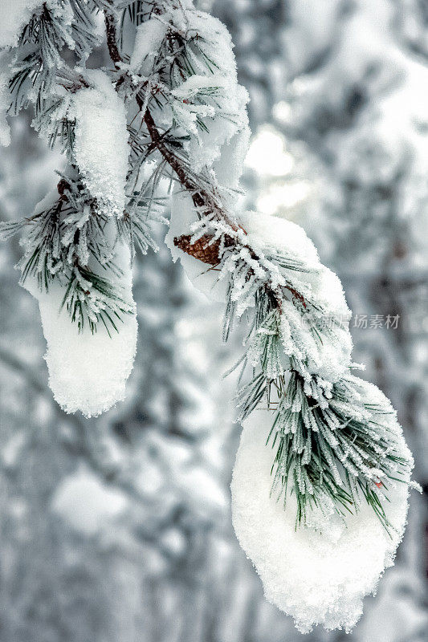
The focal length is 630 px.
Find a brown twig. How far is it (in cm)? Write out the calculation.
Pixel: (112, 38)
Edge pixels: (106, 9), (116, 68)
Size in pixels = sqrt((116 - 106)^2 + (68 - 9)^2) = 60 px
Actual size ≈ 5.3 cm
Distance from the camera = focal length * actual size / size in pixels = 630 * 5.3 / 60 = 55.6 cm
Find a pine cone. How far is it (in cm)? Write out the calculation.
Pixel: (200, 248)
Edge pixels: (174, 238), (219, 257)
Size in pixels = sqrt((219 - 174)^2 + (257 - 238)^2) = 49 px
Actual size ≈ 4.1 cm
Distance from the camera = focal length * actual size / size in pixels = 630 * 4.1 / 49 = 52.7 cm
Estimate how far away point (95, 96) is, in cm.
48.3
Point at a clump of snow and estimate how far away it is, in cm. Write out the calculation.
Pixel: (313, 553)
Edge pixels: (246, 423), (359, 615)
Size in pixels = sqrt((359 - 246)^2 + (615 - 423)^2) = 223 px
Actual size ≈ 17.4 cm
Distance from the camera = focal length * actual size / size in pixels = 630 * 17.4 / 223 = 49.2 cm
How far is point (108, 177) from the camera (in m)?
0.460
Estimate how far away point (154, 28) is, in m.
0.522
